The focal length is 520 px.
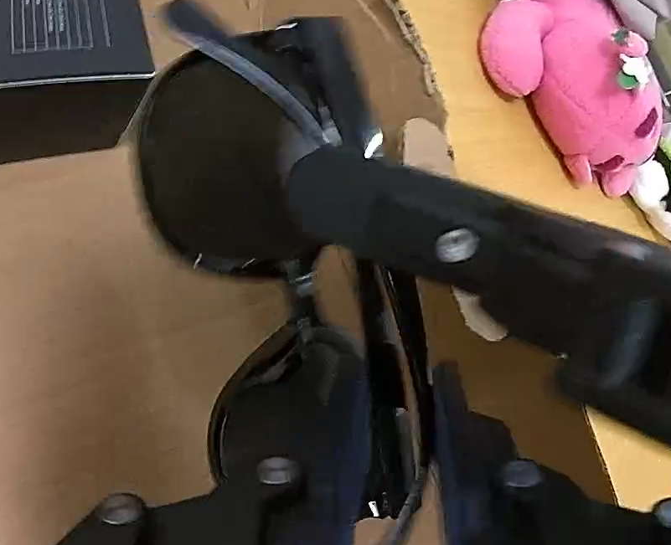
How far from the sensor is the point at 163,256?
16.6 centimetres

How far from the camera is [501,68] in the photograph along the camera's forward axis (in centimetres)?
35.4

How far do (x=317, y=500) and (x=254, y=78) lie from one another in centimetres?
8.3

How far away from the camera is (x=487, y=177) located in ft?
1.054

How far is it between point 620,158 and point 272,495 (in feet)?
1.330

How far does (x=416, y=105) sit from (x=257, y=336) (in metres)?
0.100

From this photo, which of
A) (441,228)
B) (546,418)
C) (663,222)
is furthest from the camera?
(663,222)

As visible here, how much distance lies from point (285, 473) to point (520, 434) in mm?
127

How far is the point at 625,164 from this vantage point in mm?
381

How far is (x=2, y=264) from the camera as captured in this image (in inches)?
5.15

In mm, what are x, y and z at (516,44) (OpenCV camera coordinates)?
(140, -179, 358)

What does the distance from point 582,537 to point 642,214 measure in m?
0.569

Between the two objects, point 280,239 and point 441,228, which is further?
point 280,239

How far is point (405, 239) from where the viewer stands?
0.085m

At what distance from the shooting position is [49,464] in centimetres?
12.4

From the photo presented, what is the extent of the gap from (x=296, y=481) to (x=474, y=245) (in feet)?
0.155

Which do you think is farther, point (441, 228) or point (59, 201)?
point (59, 201)

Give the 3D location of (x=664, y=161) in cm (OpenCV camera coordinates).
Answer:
(35.8, -11.8, 47.0)

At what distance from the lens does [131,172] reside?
16.6 centimetres

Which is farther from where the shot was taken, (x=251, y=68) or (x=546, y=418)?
(x=546, y=418)

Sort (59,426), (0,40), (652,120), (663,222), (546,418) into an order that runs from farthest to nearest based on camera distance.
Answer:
(663,222) > (652,120) > (546,418) > (59,426) > (0,40)

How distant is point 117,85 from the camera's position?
0.127 m

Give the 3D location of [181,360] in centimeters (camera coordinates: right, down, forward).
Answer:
(-5.0, 2.8, 15.9)
